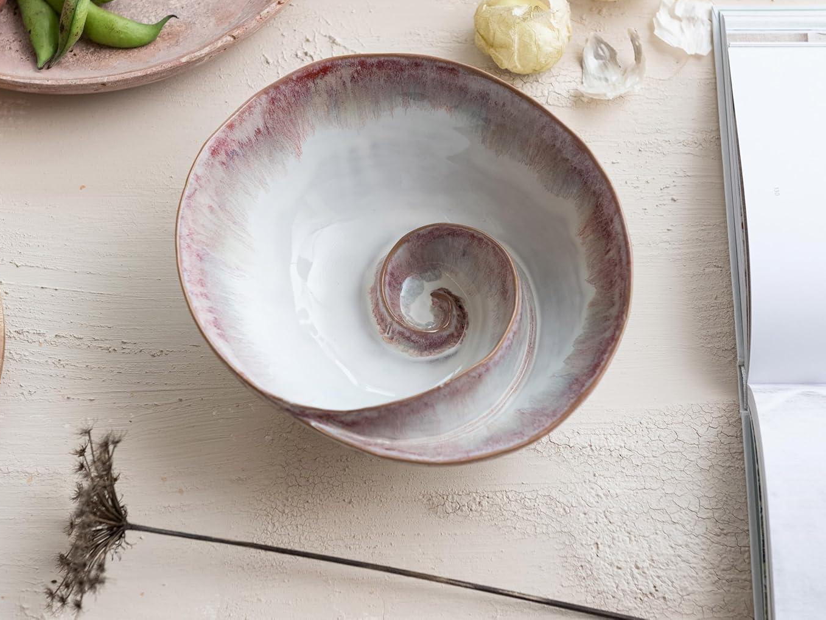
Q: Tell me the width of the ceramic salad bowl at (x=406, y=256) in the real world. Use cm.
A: 21.7 cm
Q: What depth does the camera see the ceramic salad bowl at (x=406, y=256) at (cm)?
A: 63.1 cm
